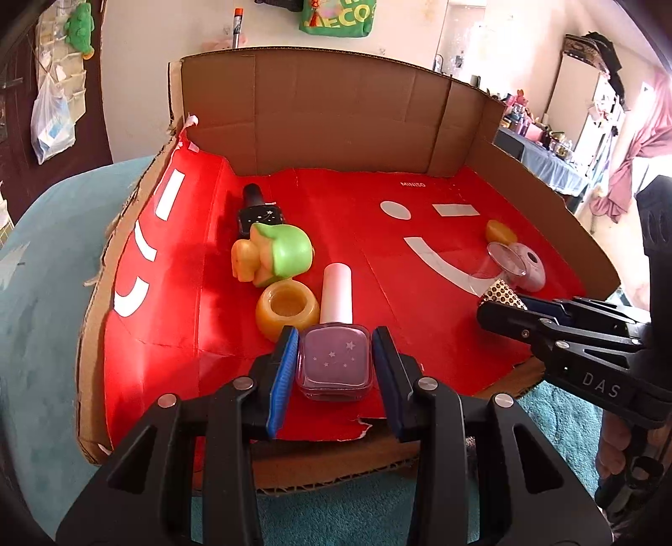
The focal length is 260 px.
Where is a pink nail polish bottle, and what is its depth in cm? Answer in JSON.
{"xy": [334, 370], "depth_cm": 10.6}
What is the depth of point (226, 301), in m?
0.137
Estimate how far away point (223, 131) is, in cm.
20.7
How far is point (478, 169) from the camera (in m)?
0.293
